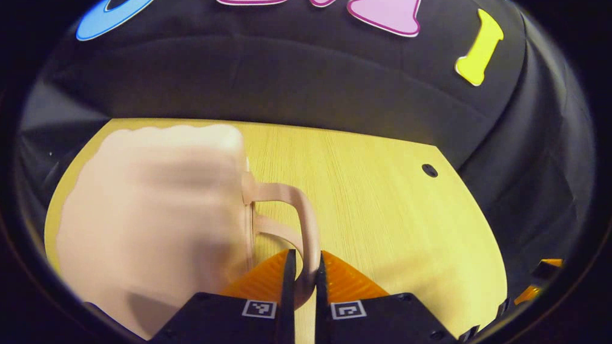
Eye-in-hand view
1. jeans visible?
No
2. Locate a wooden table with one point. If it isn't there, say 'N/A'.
x=391, y=222
